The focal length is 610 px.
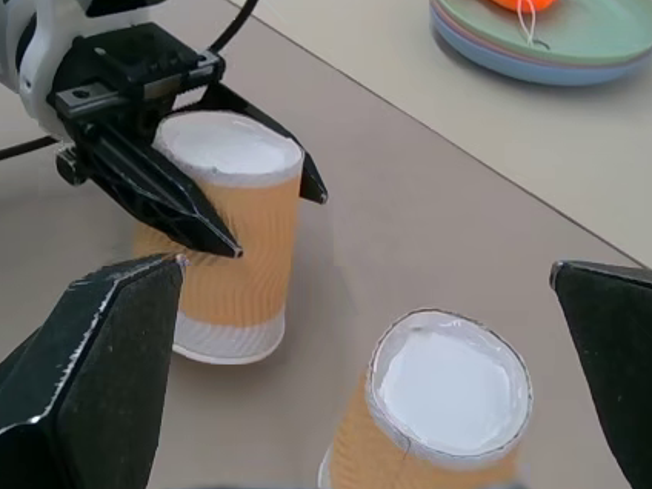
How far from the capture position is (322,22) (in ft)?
1.737

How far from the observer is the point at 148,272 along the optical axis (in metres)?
0.086

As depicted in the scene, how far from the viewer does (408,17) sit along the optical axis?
21.43 inches

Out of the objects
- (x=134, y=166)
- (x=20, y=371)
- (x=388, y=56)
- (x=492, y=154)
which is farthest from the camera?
(x=388, y=56)

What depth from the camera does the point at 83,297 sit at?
7.4cm

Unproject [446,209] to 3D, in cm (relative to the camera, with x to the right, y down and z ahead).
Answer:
(7.4, -2.1, 37.0)

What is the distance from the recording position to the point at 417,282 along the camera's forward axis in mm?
326

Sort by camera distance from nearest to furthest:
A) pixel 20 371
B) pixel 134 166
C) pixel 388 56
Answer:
pixel 20 371, pixel 134 166, pixel 388 56

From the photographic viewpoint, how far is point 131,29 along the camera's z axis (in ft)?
0.876

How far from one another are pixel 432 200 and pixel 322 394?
0.157 meters

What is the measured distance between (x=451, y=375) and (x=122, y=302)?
5.31 inches

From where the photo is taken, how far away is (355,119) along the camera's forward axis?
0.430 m

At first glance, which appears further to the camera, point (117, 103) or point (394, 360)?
point (117, 103)

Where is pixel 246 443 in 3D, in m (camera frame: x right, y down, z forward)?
(-0.032, 0.081, 0.249)

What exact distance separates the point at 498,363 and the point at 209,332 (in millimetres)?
119

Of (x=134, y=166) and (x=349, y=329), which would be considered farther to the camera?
(x=349, y=329)

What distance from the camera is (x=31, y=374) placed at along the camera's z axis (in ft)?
0.204

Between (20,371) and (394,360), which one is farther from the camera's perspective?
(394,360)

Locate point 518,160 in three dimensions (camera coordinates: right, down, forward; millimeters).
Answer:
(131, -57, 410)

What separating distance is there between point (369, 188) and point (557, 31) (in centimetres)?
25.0

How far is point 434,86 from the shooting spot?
0.466 meters

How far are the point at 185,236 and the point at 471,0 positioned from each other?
1.295ft

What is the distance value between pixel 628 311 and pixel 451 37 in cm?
44.2
